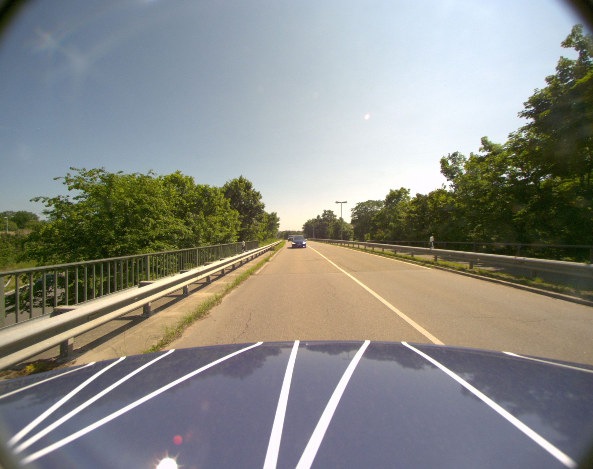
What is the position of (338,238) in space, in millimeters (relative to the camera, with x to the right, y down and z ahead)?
(10272, 308, 52361)

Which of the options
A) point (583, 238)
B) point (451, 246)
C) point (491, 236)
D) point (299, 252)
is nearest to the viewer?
point (583, 238)

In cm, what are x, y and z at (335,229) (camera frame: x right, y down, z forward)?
(987, -185, 5378)

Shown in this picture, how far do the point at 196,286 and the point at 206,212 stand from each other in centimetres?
1237

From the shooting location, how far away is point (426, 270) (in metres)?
9.29

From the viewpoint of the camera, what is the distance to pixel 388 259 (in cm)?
1317

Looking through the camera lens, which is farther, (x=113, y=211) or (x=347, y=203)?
(x=347, y=203)

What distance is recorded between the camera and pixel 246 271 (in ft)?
31.3

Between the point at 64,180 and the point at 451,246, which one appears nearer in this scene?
the point at 64,180

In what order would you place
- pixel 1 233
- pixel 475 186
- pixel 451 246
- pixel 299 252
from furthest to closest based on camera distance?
1. pixel 1 233
2. pixel 299 252
3. pixel 451 246
4. pixel 475 186

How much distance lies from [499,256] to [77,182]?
22.1 meters

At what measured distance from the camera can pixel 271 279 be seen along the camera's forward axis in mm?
7896

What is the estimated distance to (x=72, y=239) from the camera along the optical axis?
934cm

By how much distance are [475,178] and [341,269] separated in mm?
10177

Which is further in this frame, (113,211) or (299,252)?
(299,252)

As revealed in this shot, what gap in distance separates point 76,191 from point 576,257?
21.1 meters

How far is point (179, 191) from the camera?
15.5 m

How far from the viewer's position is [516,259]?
1113 cm

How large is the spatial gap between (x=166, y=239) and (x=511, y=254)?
19867 mm

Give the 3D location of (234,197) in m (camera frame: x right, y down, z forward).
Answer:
(-7.48, -4.65, 24.66)

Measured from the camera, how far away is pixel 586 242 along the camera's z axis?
8507 millimetres

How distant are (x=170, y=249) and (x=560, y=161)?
17.7 meters

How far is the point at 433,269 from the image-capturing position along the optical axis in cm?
919
